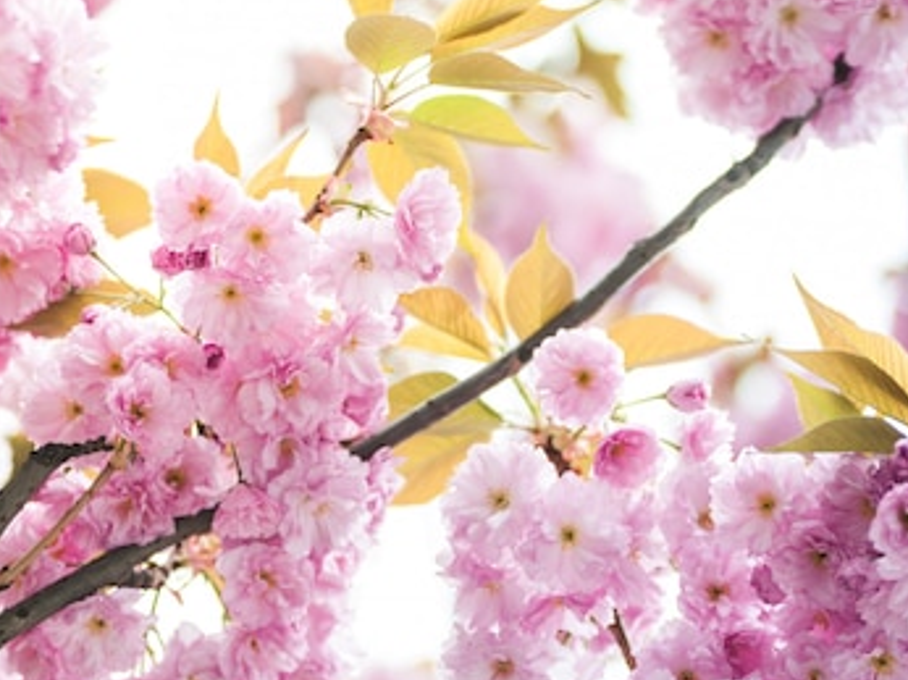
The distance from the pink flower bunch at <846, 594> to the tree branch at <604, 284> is 0.2 m.
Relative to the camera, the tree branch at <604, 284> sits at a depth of 1.3 m.
